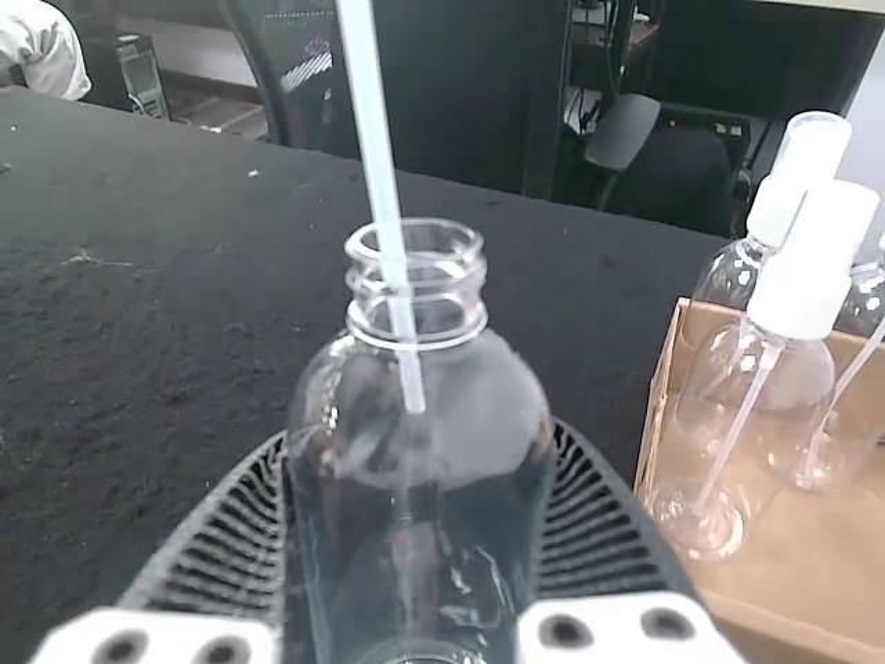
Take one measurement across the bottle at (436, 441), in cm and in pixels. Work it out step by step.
Real size ≈ 4.6 cm
Opposite edges: (286, 441), (552, 441)
Size in the image = 552 - 286 = 266 px
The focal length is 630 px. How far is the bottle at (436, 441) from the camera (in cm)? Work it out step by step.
Depth = focal length × real size / size in the image = 630 × 4.6 / 266 = 10.9 cm
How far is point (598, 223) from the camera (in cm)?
50.2
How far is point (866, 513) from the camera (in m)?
0.291
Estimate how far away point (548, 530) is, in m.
0.102
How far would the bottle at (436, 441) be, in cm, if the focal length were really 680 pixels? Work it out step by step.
Depth = focal length × real size / size in the image = 680 × 4.6 / 266 = 11.8 cm
